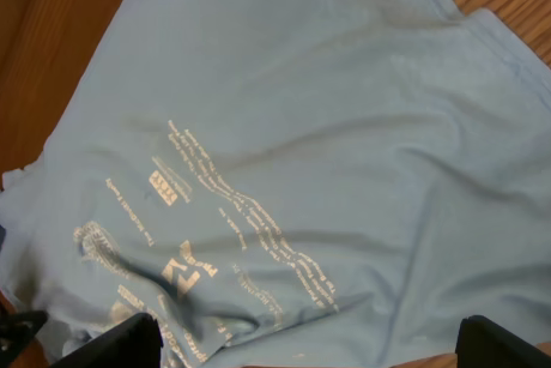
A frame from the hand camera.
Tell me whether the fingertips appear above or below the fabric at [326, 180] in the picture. below
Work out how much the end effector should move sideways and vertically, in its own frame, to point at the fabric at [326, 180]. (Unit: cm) right by 1.4 centimetres / down by 5.5 centimetres
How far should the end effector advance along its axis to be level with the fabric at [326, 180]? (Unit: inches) 9.0 inches
